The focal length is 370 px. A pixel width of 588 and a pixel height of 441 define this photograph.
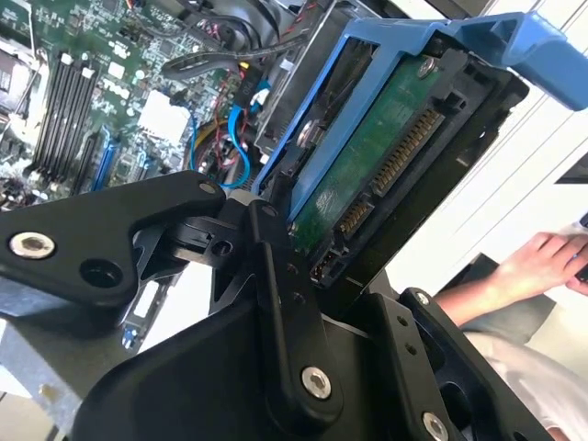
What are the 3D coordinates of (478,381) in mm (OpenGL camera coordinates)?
(48, -42, -93)

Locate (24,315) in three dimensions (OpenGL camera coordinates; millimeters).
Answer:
(-47, -17, -63)

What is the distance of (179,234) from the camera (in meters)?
0.105

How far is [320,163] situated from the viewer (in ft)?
0.430

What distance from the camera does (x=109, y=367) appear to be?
6.4cm

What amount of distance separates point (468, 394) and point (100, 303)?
91 millimetres

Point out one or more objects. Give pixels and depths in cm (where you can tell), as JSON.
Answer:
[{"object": "disk", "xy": [367, 156], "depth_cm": 10.7}, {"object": "blue cable", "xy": [246, 166]}, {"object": "motherboard", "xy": [84, 92], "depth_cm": 37.1}]

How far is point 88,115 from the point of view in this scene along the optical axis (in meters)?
0.384

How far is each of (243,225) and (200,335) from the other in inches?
1.76

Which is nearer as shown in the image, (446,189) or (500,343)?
(446,189)

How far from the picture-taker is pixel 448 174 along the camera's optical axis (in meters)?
0.093

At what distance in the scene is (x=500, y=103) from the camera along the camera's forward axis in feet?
0.278

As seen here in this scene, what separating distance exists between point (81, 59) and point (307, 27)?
24.2 centimetres

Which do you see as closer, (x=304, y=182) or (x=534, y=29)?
(x=534, y=29)

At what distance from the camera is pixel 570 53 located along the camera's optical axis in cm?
7.3

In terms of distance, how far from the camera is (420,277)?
1.691 feet

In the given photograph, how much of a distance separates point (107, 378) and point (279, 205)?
85 mm

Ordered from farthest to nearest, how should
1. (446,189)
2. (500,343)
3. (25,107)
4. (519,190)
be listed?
(500,343) > (519,190) > (25,107) > (446,189)
